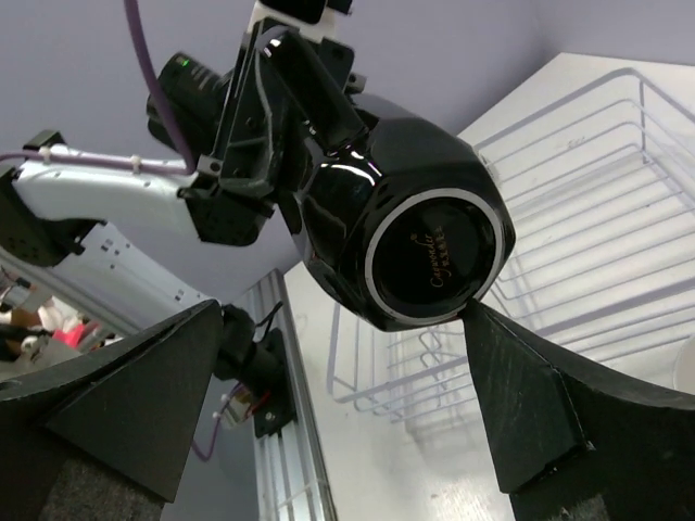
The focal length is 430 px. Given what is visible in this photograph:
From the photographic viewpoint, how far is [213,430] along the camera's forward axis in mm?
676

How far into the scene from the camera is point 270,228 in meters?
0.874

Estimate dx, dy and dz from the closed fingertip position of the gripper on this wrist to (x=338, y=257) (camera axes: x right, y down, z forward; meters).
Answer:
(0.000, -0.019, -0.012)

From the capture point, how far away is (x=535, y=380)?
0.292ft

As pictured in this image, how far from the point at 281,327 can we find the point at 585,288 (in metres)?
0.485

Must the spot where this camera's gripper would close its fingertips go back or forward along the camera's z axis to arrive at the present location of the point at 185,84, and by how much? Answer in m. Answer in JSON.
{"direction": "forward", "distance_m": 0.157}

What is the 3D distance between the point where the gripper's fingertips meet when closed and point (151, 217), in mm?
317

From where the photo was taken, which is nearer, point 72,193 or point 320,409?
point 72,193

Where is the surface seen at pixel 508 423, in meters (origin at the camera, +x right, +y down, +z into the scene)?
(0.038, 0.041, 0.105)

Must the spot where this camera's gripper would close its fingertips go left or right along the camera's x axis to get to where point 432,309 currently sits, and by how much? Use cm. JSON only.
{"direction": "right", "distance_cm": 3.1}

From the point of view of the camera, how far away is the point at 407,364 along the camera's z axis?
53.8 centimetres

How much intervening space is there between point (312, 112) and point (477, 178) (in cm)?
6.1

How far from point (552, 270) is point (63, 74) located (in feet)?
2.481

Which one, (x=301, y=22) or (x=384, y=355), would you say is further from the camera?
(x=384, y=355)

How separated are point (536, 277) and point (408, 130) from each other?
41.4cm

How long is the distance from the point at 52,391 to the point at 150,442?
3.6 cm

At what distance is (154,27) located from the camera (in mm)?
646

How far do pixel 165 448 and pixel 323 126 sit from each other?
0.108m

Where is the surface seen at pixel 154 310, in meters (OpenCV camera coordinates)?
(-0.253, 0.066, 0.533)

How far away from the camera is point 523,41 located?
82.7 cm

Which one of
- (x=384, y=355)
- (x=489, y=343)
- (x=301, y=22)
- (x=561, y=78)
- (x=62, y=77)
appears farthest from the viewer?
(x=561, y=78)

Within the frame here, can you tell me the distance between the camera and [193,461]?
0.664m

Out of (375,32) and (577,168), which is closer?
(577,168)

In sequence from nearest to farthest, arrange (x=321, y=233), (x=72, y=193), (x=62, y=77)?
(x=321, y=233) < (x=72, y=193) < (x=62, y=77)

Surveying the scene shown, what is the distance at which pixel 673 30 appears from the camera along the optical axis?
56.4 cm

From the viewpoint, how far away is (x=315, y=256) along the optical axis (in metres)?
0.153

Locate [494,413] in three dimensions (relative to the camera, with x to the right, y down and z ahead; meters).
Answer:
(0.038, 0.042, 0.116)
